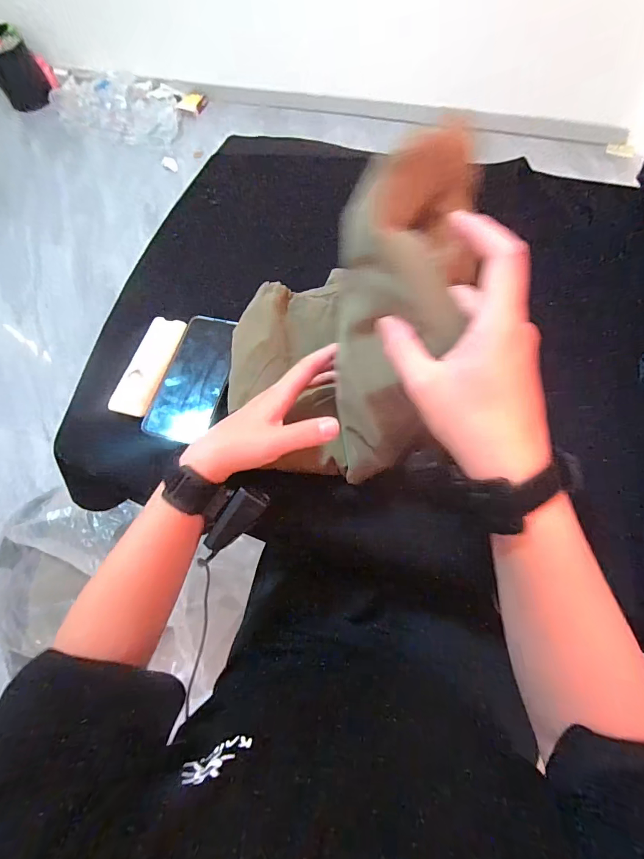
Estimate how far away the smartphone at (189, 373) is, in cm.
46.5
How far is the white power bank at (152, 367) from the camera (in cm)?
46.7
